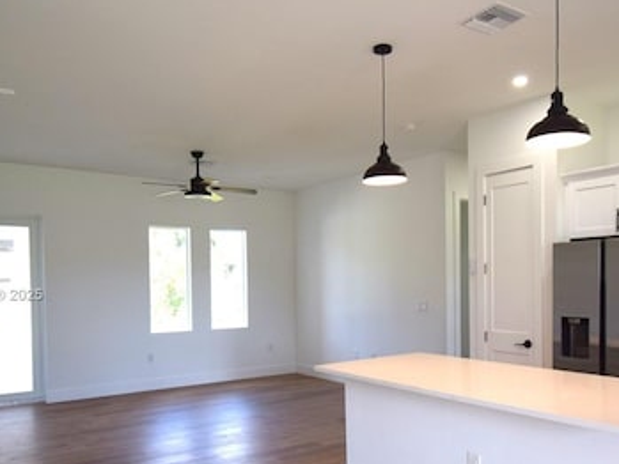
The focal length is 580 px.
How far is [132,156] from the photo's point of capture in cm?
683

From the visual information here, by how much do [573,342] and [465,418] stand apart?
164 centimetres

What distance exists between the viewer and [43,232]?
7.41 m

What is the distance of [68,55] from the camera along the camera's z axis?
3.92 m

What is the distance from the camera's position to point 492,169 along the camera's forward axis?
4859mm

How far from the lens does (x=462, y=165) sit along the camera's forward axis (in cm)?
640

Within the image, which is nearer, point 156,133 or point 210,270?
point 156,133

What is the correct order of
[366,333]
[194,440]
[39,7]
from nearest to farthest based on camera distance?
[39,7] < [194,440] < [366,333]

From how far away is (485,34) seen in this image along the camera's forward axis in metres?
3.40

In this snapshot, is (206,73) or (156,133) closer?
(206,73)

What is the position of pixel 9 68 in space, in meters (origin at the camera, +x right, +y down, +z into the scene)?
(-1.91, -1.03, 4.17)

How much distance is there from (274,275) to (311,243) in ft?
2.57

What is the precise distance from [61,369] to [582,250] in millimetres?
6199

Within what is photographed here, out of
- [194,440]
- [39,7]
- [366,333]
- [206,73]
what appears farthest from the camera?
[366,333]

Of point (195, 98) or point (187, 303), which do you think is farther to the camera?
point (187, 303)

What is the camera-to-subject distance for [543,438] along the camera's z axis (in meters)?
2.48

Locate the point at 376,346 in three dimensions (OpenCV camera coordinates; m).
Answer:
(0.87, 1.47, 7.24)

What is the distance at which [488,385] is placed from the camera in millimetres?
2780

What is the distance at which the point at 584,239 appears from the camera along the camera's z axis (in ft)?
13.5

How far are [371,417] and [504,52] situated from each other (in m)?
2.46

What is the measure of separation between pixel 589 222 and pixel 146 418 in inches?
190

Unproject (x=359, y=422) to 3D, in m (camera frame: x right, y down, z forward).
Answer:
(0.33, 1.27, 3.72)

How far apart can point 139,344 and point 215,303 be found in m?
1.20
